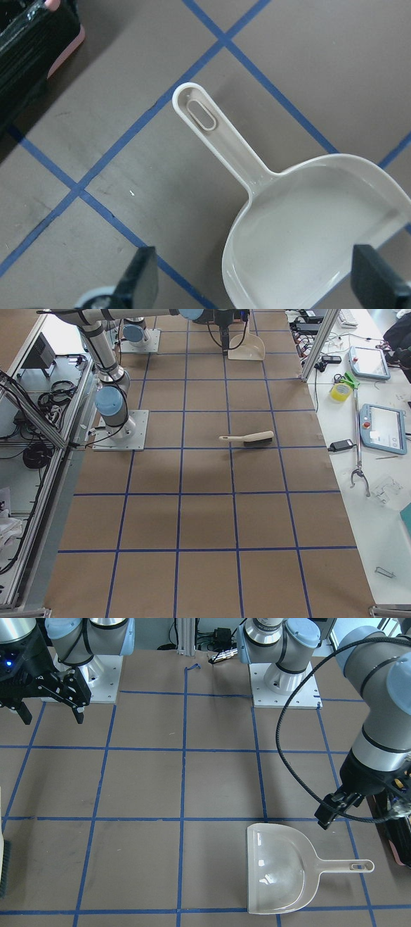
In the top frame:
Right now, the dustpan at (309, 240) is 25 centimetres from the gripper tips.
